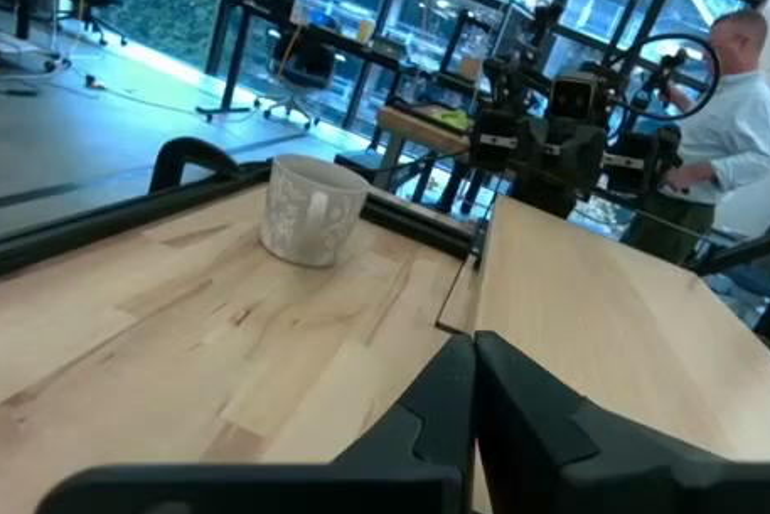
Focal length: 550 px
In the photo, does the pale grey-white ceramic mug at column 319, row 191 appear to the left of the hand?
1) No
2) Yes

2) Yes

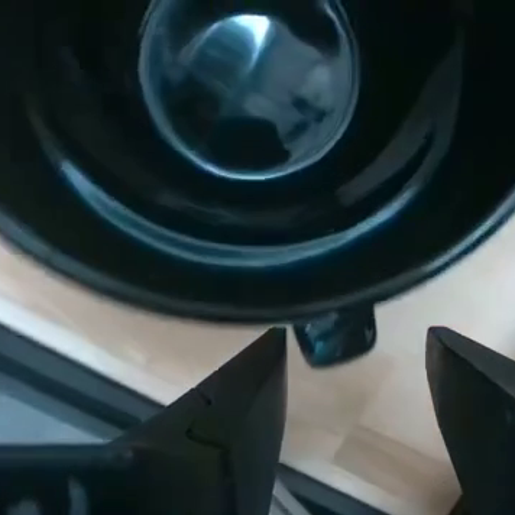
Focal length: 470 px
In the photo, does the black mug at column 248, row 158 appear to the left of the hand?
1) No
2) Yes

2) Yes

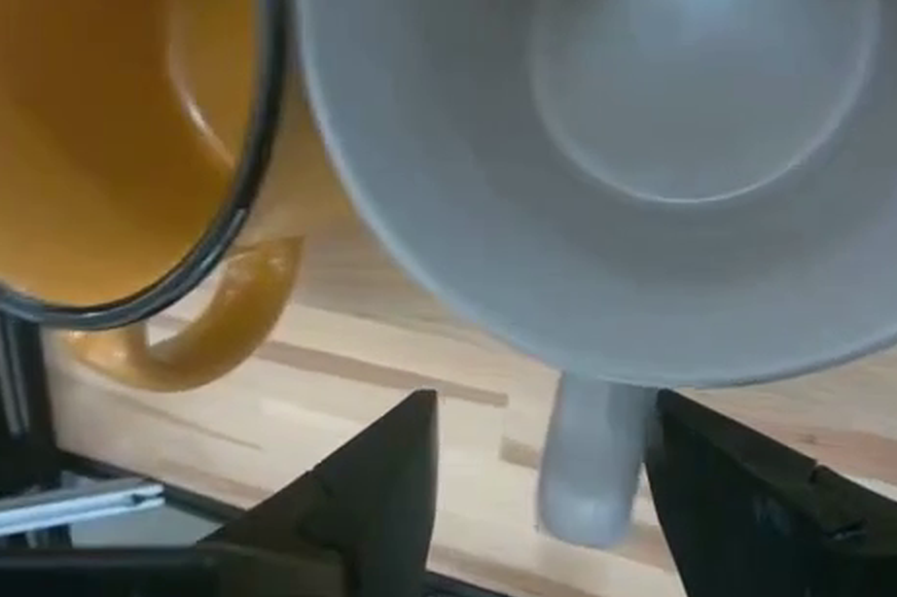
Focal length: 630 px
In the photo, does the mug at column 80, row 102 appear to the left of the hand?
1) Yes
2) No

1) Yes

